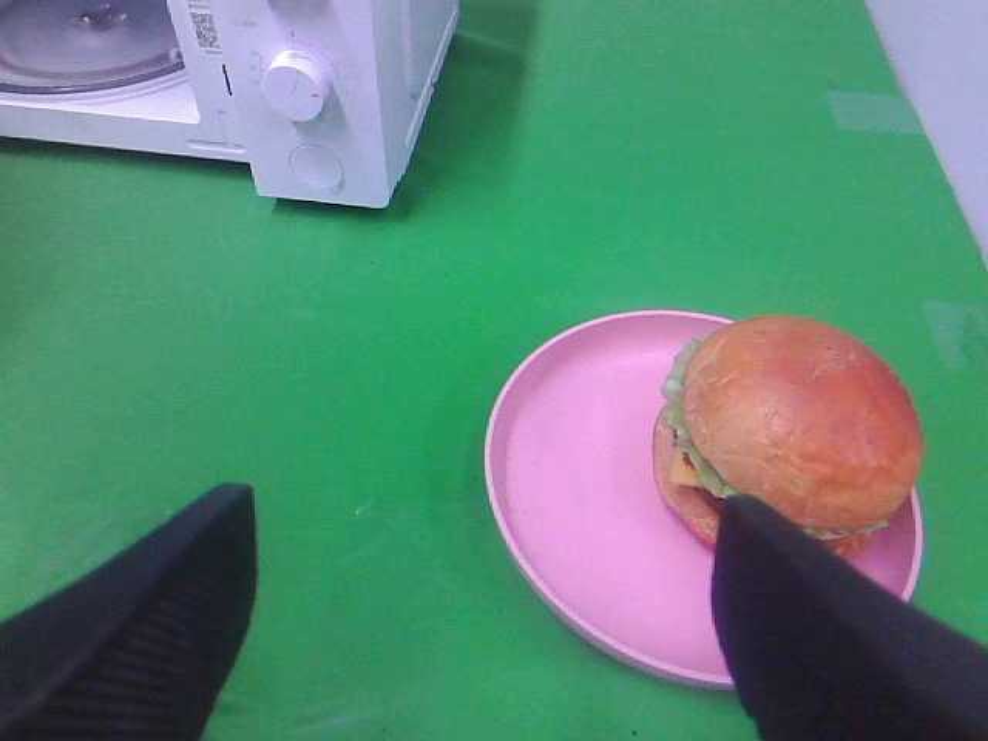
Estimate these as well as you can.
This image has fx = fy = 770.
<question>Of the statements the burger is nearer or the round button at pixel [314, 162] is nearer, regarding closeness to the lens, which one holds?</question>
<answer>The burger is nearer</answer>
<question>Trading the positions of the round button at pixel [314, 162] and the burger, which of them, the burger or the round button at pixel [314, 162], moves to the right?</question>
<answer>The round button</answer>
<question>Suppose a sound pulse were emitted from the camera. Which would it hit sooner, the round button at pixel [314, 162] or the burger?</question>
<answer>The burger</answer>
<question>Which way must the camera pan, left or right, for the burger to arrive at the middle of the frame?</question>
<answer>Right</answer>
